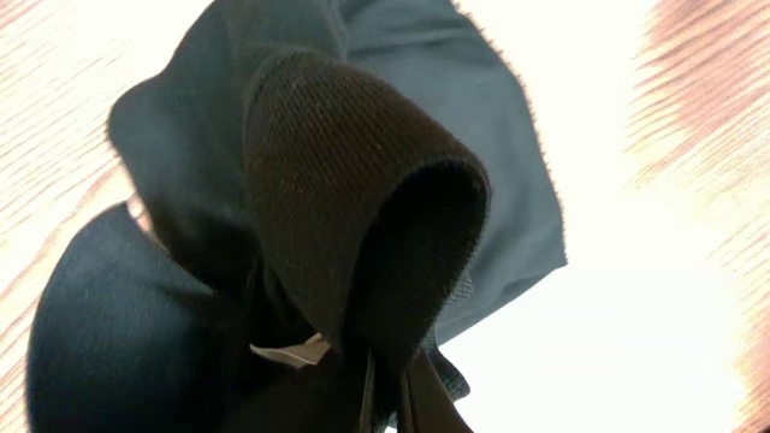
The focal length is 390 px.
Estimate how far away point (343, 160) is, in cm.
8.3
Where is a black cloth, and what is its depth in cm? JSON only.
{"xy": [314, 185], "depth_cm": 8.6}
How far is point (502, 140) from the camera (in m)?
0.233
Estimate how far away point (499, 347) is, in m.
0.292
